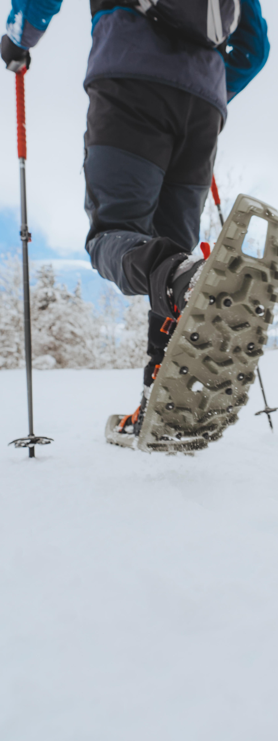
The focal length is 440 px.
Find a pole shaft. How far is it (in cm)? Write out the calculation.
Position in the image: (24, 235)
Opposite edges: (21, 70), (30, 455)
Size in the image = sqrt((30 - 21)**2 + (455 - 70)**2) = 385 px
True size ~ 117.8 cm
Distance from the camera = focal length * true size / size in the image = 440 * 117.8 / 385 = 134.6 cm
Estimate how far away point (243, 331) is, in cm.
84.2
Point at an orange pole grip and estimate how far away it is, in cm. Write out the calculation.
Position in the image: (21, 113)
Opposite edges: (20, 70), (24, 158)
Size in the image = sqrt((24 - 20)**2 + (158 - 70)**2) = 88 px
True size ~ 27.2 cm
Distance from the camera = focal length * true size / size in the image = 440 * 27.2 / 88 = 136.0 cm
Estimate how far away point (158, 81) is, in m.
1.010
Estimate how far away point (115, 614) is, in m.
0.555
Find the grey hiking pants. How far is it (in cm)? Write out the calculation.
Position in the image: (146, 181)
Opposite edges: (150, 83), (153, 310)
Size in the image = sqrt((153 - 150)**2 + (310 - 83)**2) = 227 px
True size ~ 53.1 cm
Distance from the camera = focal length * true size / size in the image = 440 * 53.1 / 227 = 102.9 cm
